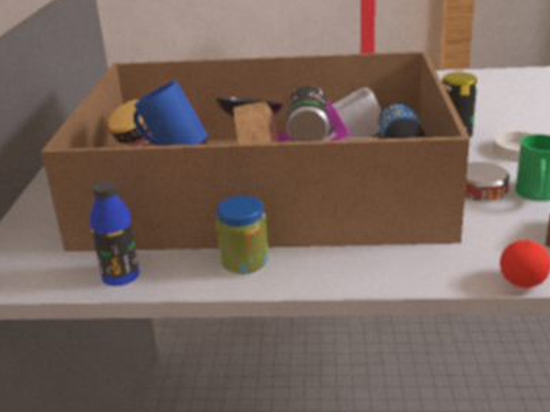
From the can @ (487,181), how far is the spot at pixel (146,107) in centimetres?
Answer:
55.1
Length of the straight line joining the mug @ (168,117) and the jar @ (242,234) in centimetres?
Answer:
22.6
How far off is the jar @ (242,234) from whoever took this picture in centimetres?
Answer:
93.5
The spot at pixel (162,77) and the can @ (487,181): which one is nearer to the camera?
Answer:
can @ (487,181)
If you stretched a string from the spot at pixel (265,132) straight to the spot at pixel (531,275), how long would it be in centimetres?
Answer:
43.5
